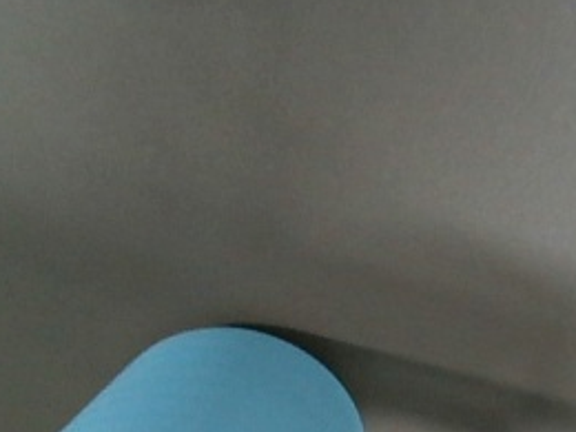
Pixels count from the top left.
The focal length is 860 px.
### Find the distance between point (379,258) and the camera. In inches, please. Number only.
6.9

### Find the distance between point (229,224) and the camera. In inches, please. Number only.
7.0

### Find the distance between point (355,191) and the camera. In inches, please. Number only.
6.7

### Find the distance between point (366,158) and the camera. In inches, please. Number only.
6.6

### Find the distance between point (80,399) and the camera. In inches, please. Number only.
8.1

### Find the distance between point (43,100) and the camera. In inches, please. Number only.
7.0

